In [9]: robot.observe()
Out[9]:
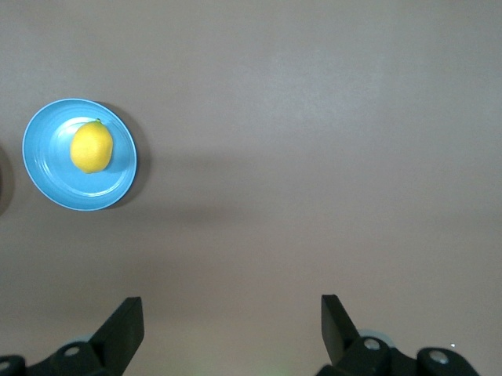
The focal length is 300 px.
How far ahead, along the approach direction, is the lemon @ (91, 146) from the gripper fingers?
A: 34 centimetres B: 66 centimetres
A
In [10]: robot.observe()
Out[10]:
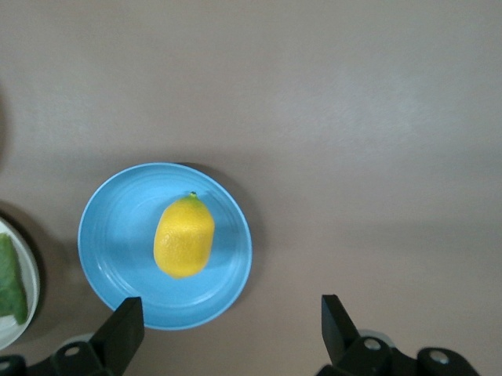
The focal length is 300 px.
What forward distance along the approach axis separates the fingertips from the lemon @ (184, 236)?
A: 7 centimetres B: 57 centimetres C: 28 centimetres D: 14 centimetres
D
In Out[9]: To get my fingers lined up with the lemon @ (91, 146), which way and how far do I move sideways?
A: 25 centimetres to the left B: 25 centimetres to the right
A
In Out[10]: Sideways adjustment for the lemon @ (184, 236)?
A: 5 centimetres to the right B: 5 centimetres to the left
B
